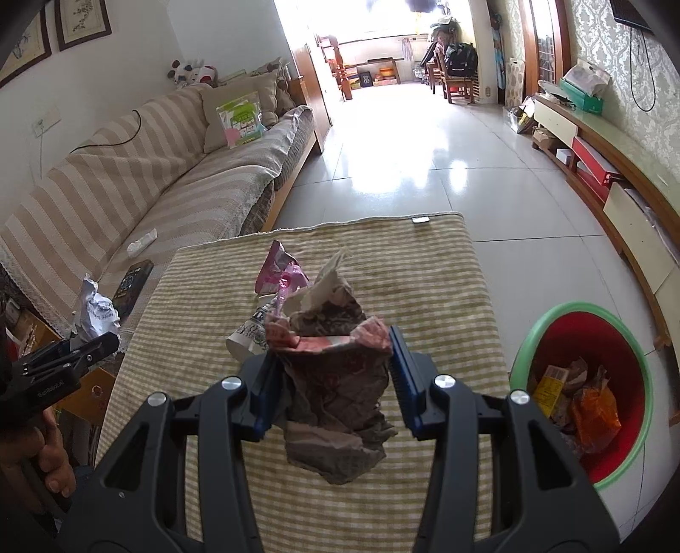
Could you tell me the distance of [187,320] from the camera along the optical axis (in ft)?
1.125

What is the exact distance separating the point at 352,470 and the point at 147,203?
1269mm

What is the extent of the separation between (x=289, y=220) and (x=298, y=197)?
0.212 m

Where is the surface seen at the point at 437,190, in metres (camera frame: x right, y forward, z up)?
(0.485, 1.175, 0.373)

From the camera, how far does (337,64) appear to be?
266.9 centimetres

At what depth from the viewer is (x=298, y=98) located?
1.453 meters

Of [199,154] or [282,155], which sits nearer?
[282,155]

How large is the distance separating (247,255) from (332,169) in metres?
1.294

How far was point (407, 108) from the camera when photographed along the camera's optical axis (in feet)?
7.314

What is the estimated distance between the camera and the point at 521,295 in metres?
0.703

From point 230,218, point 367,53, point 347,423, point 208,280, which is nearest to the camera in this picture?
point 347,423

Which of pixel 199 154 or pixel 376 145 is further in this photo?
pixel 376 145

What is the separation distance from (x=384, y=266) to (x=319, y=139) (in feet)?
5.611

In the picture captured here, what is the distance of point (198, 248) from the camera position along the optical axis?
0.468 metres

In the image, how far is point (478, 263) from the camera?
0.970ft

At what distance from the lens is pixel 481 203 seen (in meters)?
1.040

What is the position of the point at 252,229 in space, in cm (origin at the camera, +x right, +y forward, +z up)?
(-27.7, 80.4, 12.1)

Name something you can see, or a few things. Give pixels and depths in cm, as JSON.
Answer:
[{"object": "bench", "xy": [425, 272], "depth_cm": 30.5}]
